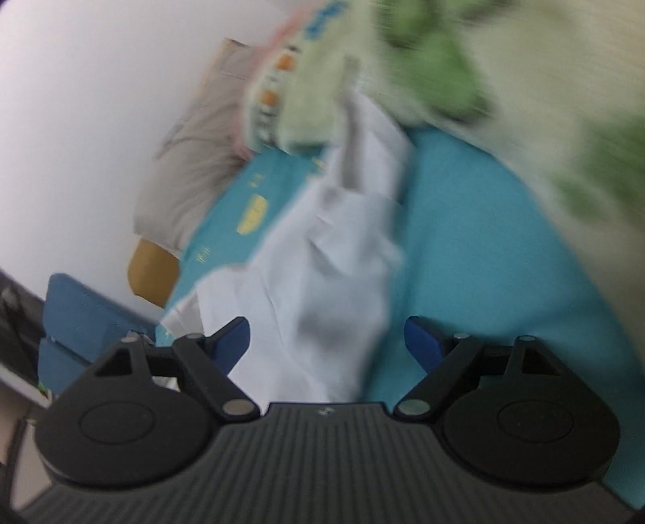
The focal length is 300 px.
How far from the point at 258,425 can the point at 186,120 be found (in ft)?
2.85

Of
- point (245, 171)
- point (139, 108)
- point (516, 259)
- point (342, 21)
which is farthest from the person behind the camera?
point (139, 108)

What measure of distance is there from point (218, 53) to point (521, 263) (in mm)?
1064

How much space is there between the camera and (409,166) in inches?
7.45

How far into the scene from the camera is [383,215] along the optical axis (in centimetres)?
18.0

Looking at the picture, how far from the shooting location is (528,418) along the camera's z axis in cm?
4.5

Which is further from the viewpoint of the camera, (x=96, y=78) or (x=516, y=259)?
(x=96, y=78)

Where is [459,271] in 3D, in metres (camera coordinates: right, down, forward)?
(0.061, 0.010, 0.130)

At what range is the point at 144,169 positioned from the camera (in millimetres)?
779

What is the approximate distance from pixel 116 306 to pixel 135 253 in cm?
36.2

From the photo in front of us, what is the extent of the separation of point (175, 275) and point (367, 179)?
33.22 inches

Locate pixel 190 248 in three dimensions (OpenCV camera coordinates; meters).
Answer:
(-0.331, -0.005, 0.676)

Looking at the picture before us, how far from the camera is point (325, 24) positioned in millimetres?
243

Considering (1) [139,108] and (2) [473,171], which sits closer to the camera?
(2) [473,171]

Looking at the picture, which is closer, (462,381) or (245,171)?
(462,381)

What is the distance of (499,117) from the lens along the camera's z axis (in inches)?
3.41

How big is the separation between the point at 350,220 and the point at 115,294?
48.15 inches

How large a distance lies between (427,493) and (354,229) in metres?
0.16

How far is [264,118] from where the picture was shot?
0.38 m

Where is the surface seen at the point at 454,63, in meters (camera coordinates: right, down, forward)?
(0.053, -0.078, 0.100)

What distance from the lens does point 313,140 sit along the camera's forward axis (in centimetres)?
30.7

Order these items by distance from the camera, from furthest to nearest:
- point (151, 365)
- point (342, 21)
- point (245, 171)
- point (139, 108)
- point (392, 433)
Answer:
point (139, 108) > point (245, 171) > point (342, 21) > point (151, 365) > point (392, 433)

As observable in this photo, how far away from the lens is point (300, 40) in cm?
27.2
